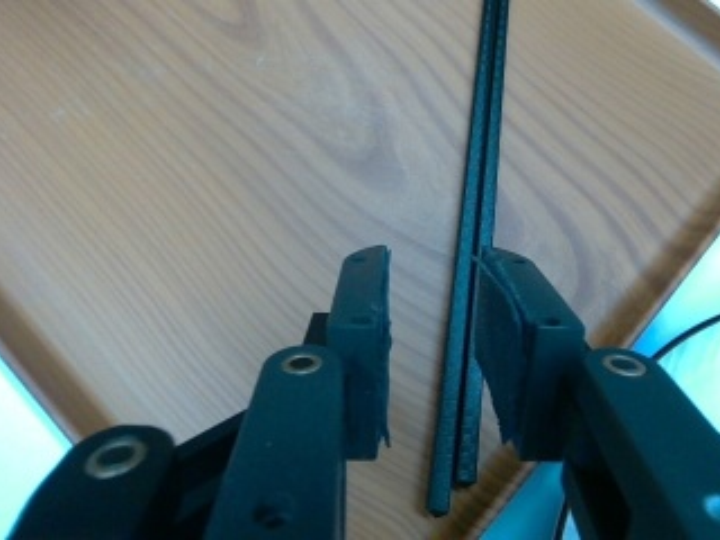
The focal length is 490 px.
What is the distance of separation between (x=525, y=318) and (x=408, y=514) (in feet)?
0.28

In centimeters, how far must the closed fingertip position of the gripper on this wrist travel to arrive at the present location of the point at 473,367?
4.6

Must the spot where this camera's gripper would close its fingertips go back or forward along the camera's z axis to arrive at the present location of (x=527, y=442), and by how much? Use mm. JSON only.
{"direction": "back", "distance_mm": 34}

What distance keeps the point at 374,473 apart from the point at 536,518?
4.9cm

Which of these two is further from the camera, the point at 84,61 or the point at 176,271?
the point at 84,61

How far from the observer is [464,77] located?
0.18 m

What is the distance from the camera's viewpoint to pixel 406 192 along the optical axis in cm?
16.5

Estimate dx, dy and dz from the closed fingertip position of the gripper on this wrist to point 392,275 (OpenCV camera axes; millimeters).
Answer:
(-5, -5, 45)

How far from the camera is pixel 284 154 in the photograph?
0.551ft

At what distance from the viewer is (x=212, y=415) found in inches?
5.60

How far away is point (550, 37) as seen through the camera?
18.8cm

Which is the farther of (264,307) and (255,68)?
(255,68)

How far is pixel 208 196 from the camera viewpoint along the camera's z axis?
0.16 metres

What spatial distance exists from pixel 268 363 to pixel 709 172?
0.600 ft

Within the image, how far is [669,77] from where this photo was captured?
0.18 metres

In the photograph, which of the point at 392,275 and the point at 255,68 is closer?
the point at 392,275

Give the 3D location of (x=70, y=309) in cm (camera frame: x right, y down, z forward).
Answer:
(-8.5, 1.2, 14.9)

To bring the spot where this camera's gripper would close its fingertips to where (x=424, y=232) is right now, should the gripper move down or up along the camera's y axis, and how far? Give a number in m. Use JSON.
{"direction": "up", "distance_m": 0.019}

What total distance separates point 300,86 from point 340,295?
0.12 meters

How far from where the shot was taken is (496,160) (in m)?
0.17

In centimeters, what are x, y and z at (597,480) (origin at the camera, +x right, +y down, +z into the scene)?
(3.3, 2.9, 6.6)

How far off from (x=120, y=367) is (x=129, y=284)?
0.082ft

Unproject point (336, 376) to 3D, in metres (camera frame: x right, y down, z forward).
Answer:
(-0.003, 0.015, 0.068)

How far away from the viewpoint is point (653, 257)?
0.16 meters

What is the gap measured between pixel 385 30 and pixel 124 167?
0.348 feet
